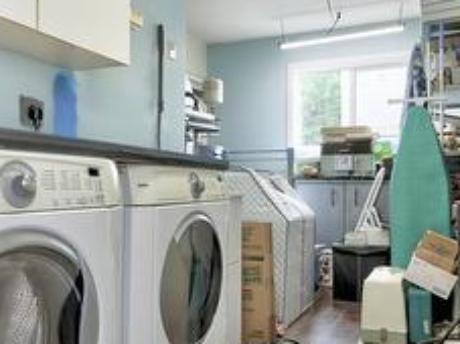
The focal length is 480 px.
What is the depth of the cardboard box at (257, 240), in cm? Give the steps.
Endpoints: (256, 220), (256, 260)
Physical span ≈ 21.3 cm
Span in pixels = 260 - 220 = 40 px
Distance from the camera = focal length × physical span / span in pixels = 480 × 21.3 / 40 = 255.6 cm
